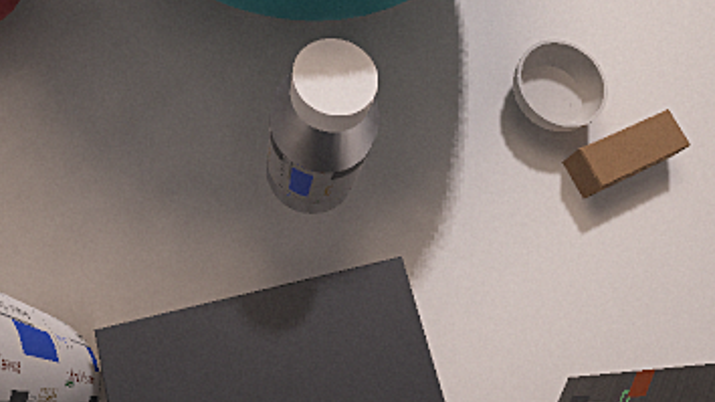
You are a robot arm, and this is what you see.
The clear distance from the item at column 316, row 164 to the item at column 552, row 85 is 9.2 cm.
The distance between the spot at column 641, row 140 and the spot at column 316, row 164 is 18.3 cm.
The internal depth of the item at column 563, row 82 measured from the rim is 1.4 cm.
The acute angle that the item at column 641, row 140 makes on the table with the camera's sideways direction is 27°.
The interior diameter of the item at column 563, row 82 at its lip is 4.7 cm.
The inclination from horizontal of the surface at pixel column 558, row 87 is 0°.
